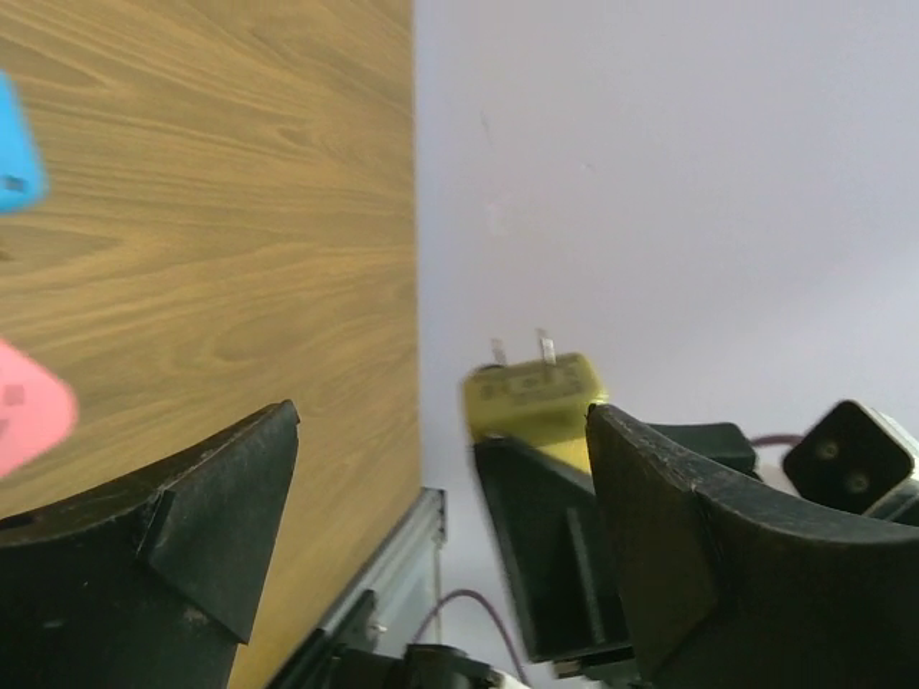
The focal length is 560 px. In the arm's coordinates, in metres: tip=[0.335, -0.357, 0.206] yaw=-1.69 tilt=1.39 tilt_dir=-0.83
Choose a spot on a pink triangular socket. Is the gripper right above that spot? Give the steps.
Pink triangular socket: at (36, 401)
Spot straight below the gripper: (3, 396)
Offset right in the image ≈ 0.013 m
Offset up in the image ≈ -0.004 m
Image right, in the arm's axes = (cos(yaw), sin(yaw)) = (cos(-1.69), sin(-1.69)) = (-0.119, -0.993)
Image up, in the arm's axes = (-sin(yaw), cos(yaw)) = (0.993, -0.119)
Move = offset right × image right + offset up × image up = 0.013 × (-0.119, -0.993) + (-0.004) × (0.993, -0.119) = (-0.006, -0.012) m
Goal = tip + move = (0.335, -0.357) + (-0.006, -0.012) = (0.329, -0.369) m
Length of the move = √((-0.006)² + (-0.012)²) = 0.013 m
Lined up (within 0.02 m)? 0.013 < 0.02, so yes
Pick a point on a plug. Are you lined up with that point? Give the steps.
Plug: at (534, 401)
Spot straight below the gripper: (3, 396)
Offset right in the image ≈ 0.021 m
Offset up in the image ≈ 0.001 m
Image right, in the arm's axes = (cos(yaw), sin(yaw)) = (cos(-1.69), sin(-1.69)) = (-0.119, -0.993)
Image up, in the arm's axes = (-sin(yaw), cos(yaw)) = (0.993, -0.119)
Move = offset right × image right + offset up × image up = 0.021 × (-0.119, -0.993) + 0.001 × (0.993, -0.119) = (-0.002, -0.021) m
Goal = tip + move = (0.335, -0.357) + (-0.002, -0.021) = (0.333, -0.378) m
Length of the move = √((-0.002)² + (-0.021)²) = 0.021 m
Lined up (within 0.02 m)? 0.021 ≥ 0.02, so no
